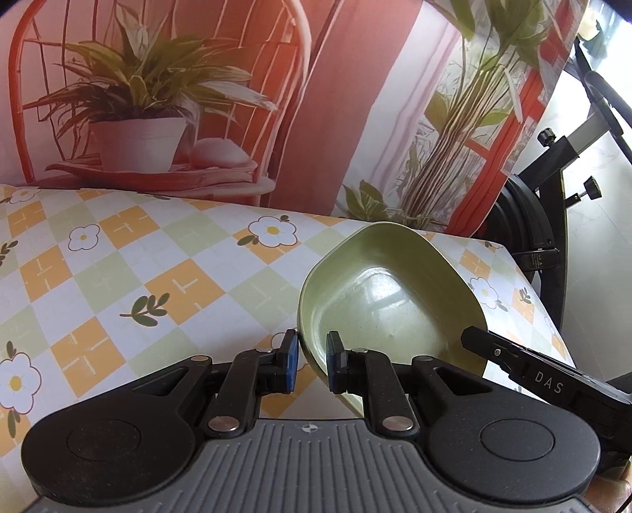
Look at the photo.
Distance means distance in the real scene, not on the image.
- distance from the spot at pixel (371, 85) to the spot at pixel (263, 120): 0.159 metres.
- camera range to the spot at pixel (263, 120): 0.364 metres.
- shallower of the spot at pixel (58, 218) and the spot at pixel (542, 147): The spot at pixel (58, 218).
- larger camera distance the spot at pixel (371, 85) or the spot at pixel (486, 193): The spot at pixel (486, 193).
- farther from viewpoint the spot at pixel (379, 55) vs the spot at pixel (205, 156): The spot at pixel (205, 156).
